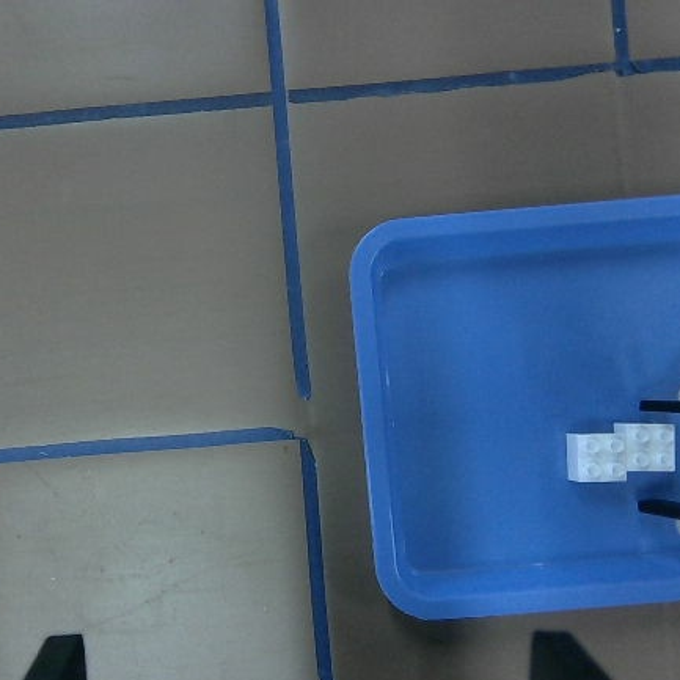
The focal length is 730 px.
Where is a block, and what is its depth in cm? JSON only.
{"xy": [594, 456], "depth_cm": 49.0}
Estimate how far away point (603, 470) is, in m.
0.489
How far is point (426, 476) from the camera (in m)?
0.511
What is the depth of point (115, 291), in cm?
52.4
